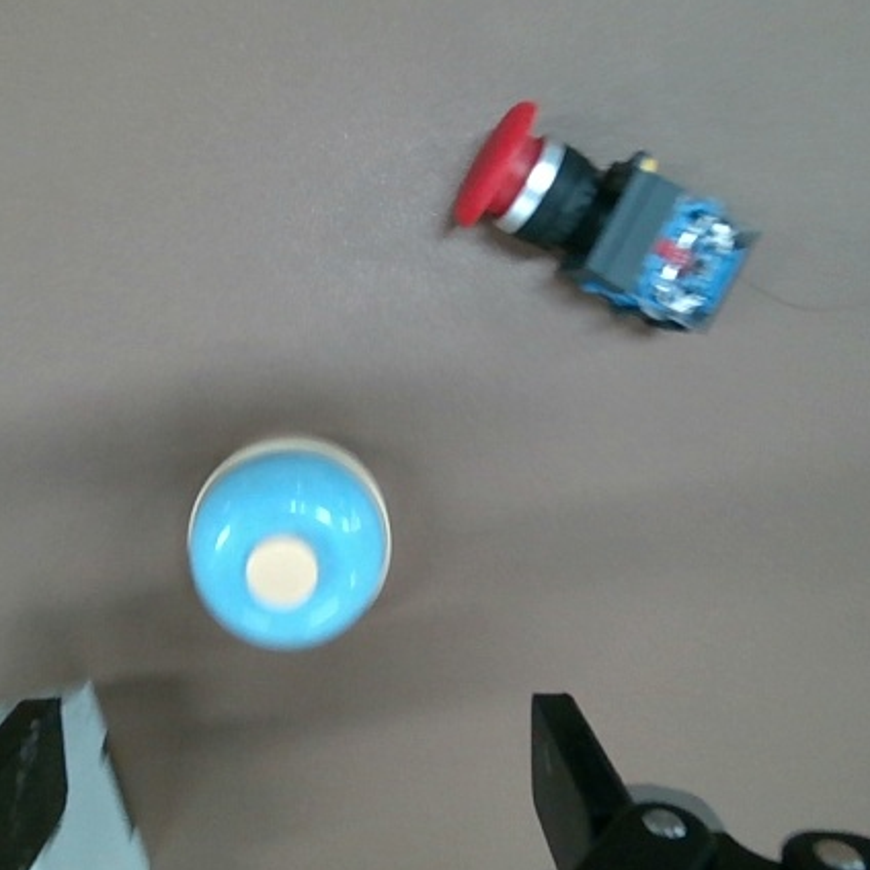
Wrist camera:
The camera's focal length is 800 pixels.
Operator: Along the direction of approach, how far does the outer bell at (x=288, y=542) lie ahead of the tips? Roughly is fine.
Robot: About 57 mm.
Operator: Looking at the image, how far left or right of the fingertips is the outer bell at (x=288, y=542)? Roughly is fine.
Robot: Left: 5 mm.
Operator: How far should the fingers shift up or down, in the wrist frame, to be in line with the outer bell at (x=288, y=542)? Roughly is fine.
Robot: Up: 20 mm.
